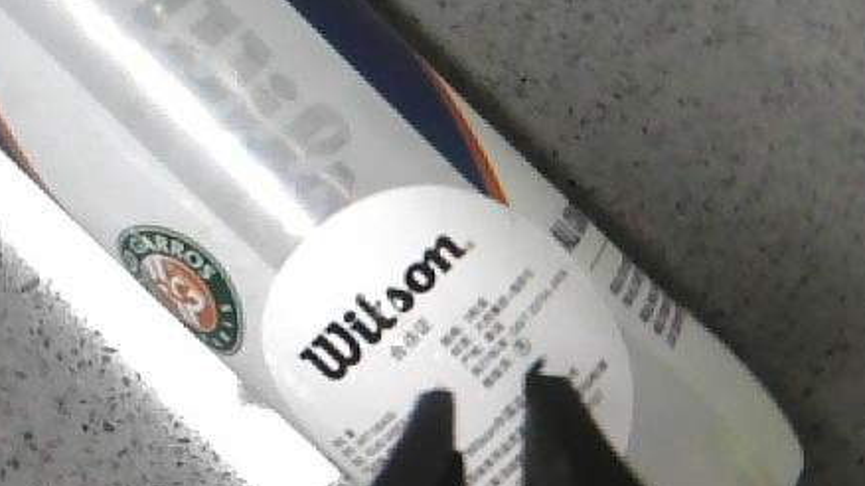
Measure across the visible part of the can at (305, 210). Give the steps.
Physical size ≈ 6.4 cm
Endpoints: (190, 328), (437, 76)
Size in pixels = sqrt((437 - 190)^2 + (328 - 76)^2) = 353 px
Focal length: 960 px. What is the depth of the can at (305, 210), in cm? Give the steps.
Distance from the camera = focal length * physical size / size in pixels = 960 * 6.4 / 353 = 17.4 cm
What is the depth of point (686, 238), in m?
0.238
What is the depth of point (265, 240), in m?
0.162
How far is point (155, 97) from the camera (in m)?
0.160
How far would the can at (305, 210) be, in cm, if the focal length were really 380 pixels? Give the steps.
Distance from the camera = focal length * physical size / size in pixels = 380 * 6.4 / 353 = 6.9 cm
